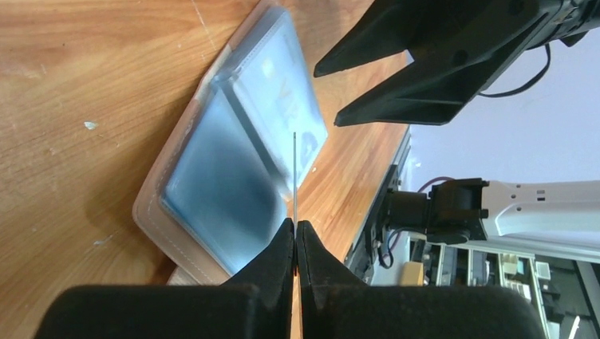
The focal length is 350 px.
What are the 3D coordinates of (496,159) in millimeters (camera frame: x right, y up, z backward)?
(429, 22, -749)

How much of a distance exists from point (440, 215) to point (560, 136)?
403 millimetres

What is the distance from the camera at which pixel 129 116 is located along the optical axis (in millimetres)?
125

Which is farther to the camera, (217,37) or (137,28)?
(217,37)

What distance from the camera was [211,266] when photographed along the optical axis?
0.147m

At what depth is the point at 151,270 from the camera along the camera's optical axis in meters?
0.138

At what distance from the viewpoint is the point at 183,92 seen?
14.9 centimetres

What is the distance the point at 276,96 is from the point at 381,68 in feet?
1.124

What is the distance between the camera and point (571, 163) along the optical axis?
69.0 centimetres

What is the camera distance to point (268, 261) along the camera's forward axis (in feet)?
0.307

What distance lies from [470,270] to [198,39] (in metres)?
5.088

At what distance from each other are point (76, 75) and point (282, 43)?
0.349 feet

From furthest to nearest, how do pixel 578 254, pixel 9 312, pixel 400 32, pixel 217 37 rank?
pixel 578 254
pixel 400 32
pixel 217 37
pixel 9 312

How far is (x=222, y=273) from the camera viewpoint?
15.5 centimetres

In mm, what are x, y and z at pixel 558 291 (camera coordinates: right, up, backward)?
(3023, -1430, -3946)

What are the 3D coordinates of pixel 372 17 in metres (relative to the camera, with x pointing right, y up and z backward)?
(0.044, 0.093, -0.212)

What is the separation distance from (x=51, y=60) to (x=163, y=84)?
0.138ft

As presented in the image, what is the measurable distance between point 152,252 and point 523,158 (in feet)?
2.604

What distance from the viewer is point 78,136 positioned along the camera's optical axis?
109mm

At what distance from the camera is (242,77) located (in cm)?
16.3

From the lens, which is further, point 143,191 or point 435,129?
point 435,129

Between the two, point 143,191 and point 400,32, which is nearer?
point 143,191

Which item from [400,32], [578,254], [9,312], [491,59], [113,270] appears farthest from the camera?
[578,254]
